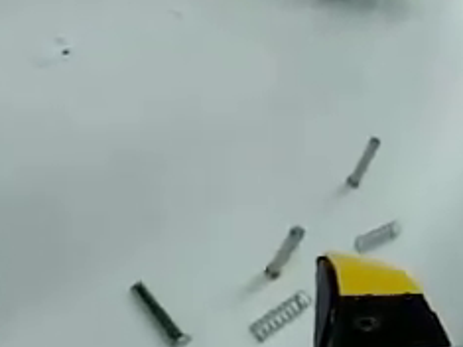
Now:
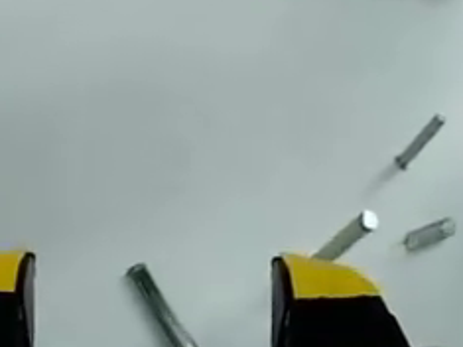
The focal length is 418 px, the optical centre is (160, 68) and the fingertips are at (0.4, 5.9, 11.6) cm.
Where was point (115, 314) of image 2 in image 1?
[121, 320]
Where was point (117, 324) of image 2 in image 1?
[123, 327]
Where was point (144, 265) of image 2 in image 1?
[141, 281]
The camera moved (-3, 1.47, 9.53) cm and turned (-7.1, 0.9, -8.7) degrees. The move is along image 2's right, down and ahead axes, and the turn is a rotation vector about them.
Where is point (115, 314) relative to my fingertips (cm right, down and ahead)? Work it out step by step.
Match in image 1: (121, 320)
Lens distortion: too large to triangulate
Depth by eye: about 18.2 cm
Right of the camera: about -2.3 cm
Down from the camera: about 12.3 cm
Offset = (right, down, depth) - fingertips = (-2.3, 12.3, 18.2) - (0.4, 5.9, 11.6) = (-2.7, 6.4, 6.6) cm
Between the fingers? no
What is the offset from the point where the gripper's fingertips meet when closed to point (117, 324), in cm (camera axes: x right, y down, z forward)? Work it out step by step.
Match in image 1: (123, 327)
Lens distortion: too large to triangulate
Depth by eye: about 17.8 cm
Right of the camera: about -2.1 cm
Down from the camera: about 12.7 cm
Offset = (right, down, depth) - fingertips = (-2.1, 12.7, 17.8) - (0.4, 5.9, 11.6) = (-2.5, 6.8, 6.2) cm
Between the fingers? no
